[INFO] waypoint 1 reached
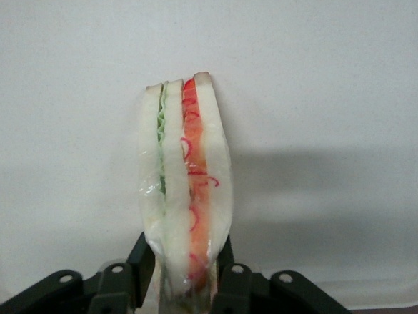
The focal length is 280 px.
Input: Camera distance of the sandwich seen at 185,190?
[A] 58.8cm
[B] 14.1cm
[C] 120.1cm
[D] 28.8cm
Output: [B] 14.1cm
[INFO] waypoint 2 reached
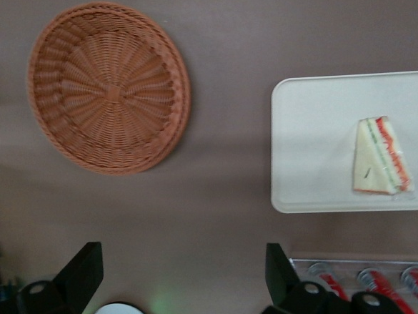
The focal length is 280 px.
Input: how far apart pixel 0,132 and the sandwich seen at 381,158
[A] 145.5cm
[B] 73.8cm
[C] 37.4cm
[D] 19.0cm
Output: [B] 73.8cm
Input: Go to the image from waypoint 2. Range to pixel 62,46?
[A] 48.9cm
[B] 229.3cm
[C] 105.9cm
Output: [A] 48.9cm
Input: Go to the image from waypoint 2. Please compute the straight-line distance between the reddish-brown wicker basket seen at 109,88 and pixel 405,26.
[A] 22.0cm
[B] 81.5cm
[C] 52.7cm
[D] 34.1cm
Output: [C] 52.7cm
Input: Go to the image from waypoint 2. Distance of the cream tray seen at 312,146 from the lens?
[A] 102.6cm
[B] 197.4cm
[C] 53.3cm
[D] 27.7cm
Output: [C] 53.3cm
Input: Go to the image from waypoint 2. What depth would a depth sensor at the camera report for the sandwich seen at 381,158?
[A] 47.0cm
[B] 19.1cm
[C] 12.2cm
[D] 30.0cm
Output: [A] 47.0cm
